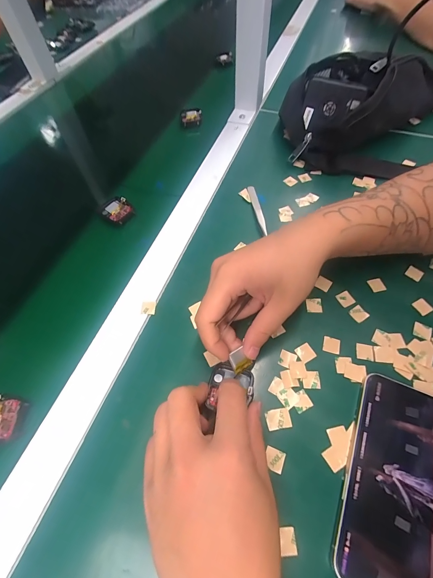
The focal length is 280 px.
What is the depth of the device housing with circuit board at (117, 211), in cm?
36.7
